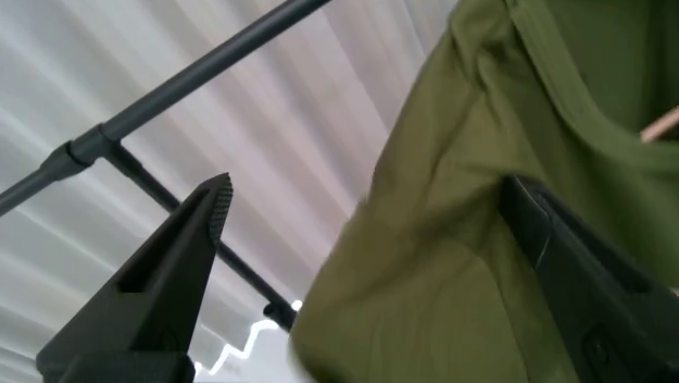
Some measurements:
In this picture, how far from the camera is point (352, 34)?
Answer: That's 103.5 cm.
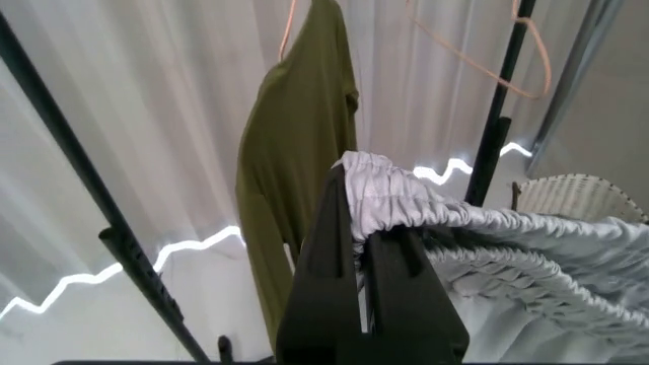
In this picture, how far from the camera is point (424, 150)?
Answer: That's 161.3 cm.
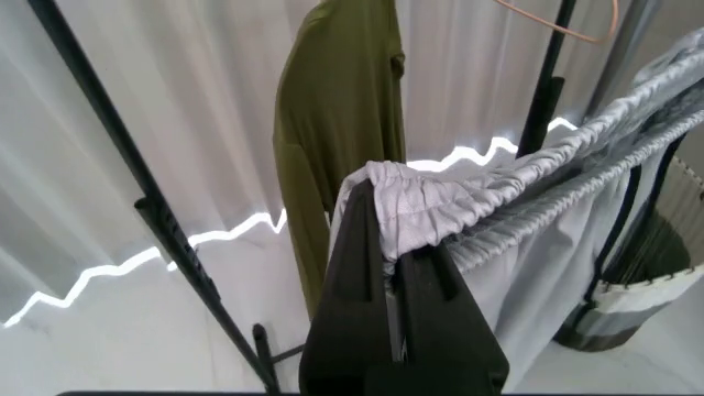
In this picture, how far from the camera is point (241, 39)?
Answer: That's 103.3 cm.
